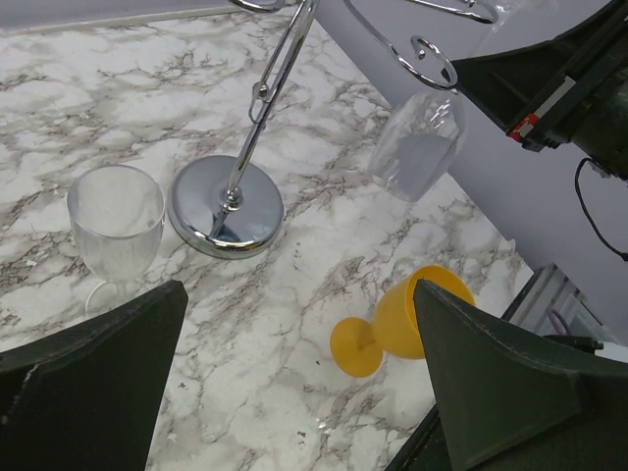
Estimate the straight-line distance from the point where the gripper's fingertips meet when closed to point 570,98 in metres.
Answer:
0.225

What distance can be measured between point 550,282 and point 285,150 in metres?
0.539

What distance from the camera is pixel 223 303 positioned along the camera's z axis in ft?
1.451

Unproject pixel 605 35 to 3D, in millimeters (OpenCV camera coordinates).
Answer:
(179, -126, 236)

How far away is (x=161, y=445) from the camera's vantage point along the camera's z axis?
35.7cm

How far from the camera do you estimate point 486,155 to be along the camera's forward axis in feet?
2.327

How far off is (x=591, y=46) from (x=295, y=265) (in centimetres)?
36.7

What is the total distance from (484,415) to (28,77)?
0.606m

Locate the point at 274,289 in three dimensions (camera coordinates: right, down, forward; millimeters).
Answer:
(-53, 61, 476)

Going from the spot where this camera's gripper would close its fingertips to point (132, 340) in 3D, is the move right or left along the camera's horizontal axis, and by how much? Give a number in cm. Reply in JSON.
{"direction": "left", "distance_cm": 4.4}

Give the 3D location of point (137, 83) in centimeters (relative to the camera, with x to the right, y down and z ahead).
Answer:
(-25.2, -22.0, 53.6)

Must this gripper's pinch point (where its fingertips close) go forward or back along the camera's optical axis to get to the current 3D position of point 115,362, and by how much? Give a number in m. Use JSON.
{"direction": "back", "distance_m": 0.052}

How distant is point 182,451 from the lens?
1.185ft

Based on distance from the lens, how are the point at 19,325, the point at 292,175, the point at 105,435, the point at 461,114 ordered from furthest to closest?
the point at 292,175
the point at 19,325
the point at 461,114
the point at 105,435

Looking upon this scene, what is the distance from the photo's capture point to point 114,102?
0.507m

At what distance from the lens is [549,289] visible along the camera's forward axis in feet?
2.272

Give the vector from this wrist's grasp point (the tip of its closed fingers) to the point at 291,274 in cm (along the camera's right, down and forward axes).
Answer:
(-2.6, 2.5, 34.7)

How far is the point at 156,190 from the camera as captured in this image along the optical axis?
0.804 feet

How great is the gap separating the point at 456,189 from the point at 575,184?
0.188 m

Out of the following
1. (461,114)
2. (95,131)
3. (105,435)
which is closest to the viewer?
(105,435)

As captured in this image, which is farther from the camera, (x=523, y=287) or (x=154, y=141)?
(x=523, y=287)

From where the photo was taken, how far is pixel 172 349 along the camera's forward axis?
13.5 centimetres

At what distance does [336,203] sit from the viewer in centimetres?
58.1

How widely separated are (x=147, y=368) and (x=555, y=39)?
0.310 m

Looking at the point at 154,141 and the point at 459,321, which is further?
the point at 154,141

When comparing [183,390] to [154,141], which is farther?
[154,141]

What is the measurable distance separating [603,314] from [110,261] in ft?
2.650
